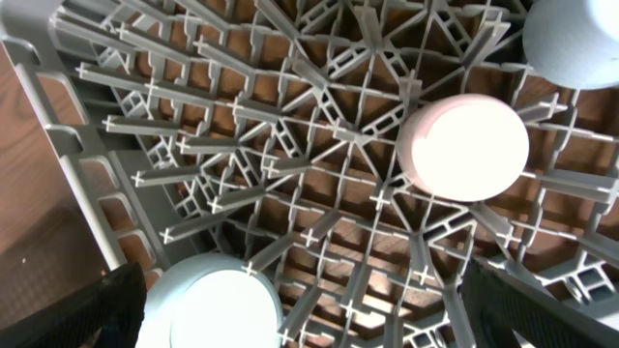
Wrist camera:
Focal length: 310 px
Question: Let me know how far beyond point (98, 298) point (363, 305) sits along the viewing direction. Report lengths in metres. Answer in JSON.
Answer: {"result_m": 0.216}

Question: Let me know how far beyond point (585, 114) point (33, 277) sits along the viewing direction. Report lengths in metres. Answer in JSON.
Answer: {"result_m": 0.193}

Question: Let me know how far beyond point (124, 272) point (604, 216) sits along the viewing direction. Report lengths in metres. Answer in JSON.
Answer: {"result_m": 0.151}

Question: Along the viewing direction, how far away is point (133, 18), in metres? Answer in JSON.
Answer: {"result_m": 0.339}

Question: dist point (98, 298) to point (363, 305), in metres? Answer in JSON.
Answer: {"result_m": 0.255}

Question: Tell me the distance between point (33, 277) and point (604, 216). Report lengths in metres. Answer in JSON.
Answer: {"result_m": 0.640}

